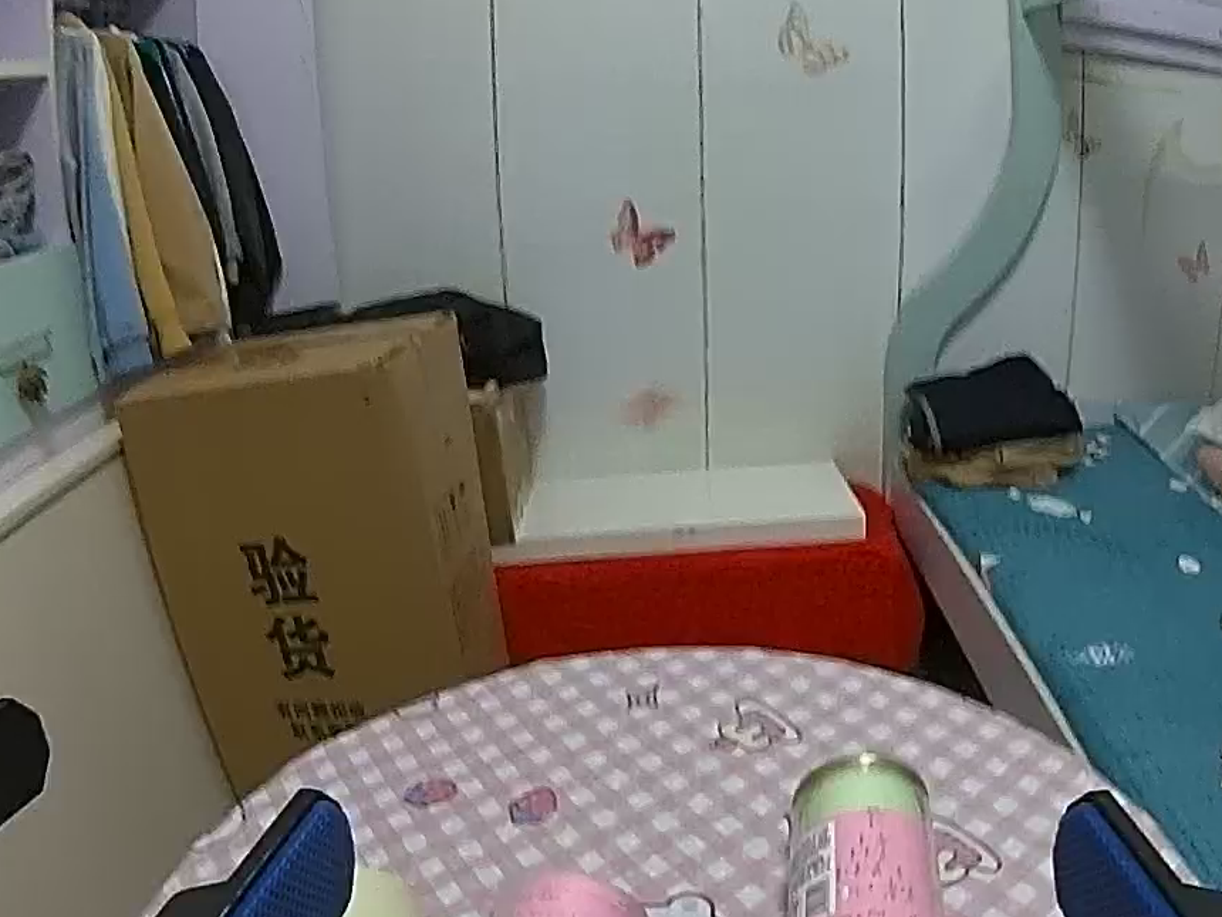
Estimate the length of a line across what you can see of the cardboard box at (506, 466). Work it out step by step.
Physical size ≈ 28.3 cm
Edge pixels: (506, 388), (506, 543)
Size in the image = 543 - 388 = 155 px
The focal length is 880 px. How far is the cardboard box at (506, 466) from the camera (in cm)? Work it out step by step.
Depth = focal length * physical size / size in the image = 880 * 28.3 / 155 = 160.7 cm
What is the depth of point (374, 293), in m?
1.658
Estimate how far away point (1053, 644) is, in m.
1.113
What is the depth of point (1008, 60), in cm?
150.5
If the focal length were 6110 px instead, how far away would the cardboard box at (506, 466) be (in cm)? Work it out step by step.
Depth = focal length * physical size / size in the image = 6110 * 28.3 / 155 = 1115.6 cm
